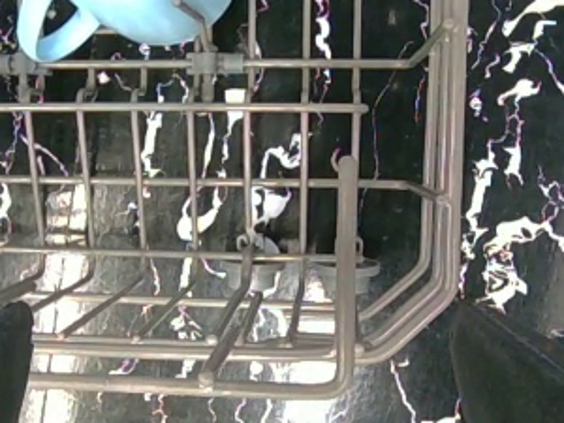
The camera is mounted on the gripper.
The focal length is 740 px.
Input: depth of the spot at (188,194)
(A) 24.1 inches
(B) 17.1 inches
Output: (B)
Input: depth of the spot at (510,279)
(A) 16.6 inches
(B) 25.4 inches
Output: (A)
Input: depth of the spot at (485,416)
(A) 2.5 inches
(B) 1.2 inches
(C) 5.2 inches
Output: (C)
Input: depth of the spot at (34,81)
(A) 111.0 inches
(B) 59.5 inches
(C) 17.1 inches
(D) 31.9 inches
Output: (C)
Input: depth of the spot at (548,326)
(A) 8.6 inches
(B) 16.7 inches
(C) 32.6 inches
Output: (B)
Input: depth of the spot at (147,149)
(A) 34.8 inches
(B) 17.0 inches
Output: (B)
